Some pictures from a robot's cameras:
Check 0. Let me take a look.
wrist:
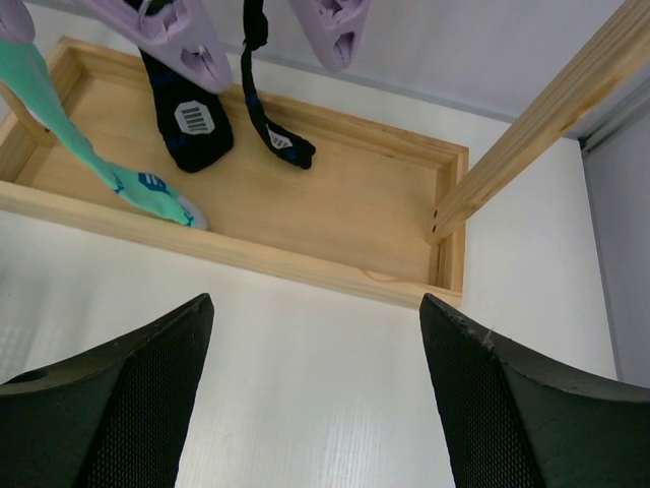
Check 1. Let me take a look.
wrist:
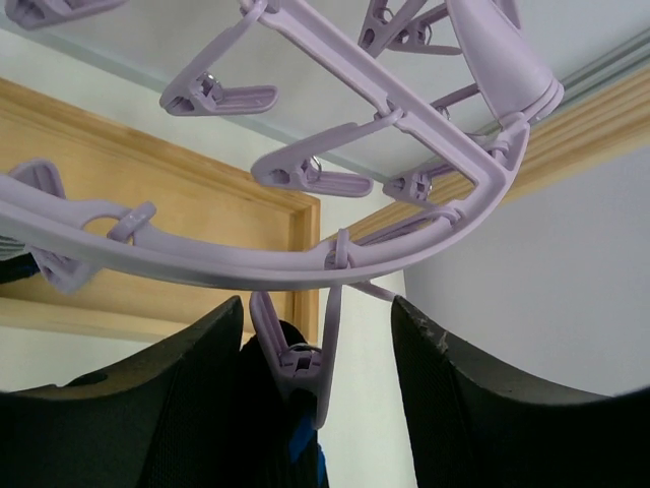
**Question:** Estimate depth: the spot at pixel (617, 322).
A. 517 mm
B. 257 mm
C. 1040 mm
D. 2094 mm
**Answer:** A

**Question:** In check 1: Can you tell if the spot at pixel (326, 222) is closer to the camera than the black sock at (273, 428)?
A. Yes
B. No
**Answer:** B

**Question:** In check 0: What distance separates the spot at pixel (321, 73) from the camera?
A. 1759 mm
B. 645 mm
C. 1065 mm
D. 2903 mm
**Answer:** B

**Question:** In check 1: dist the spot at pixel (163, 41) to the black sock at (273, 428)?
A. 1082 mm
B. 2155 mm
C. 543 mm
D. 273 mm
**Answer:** C

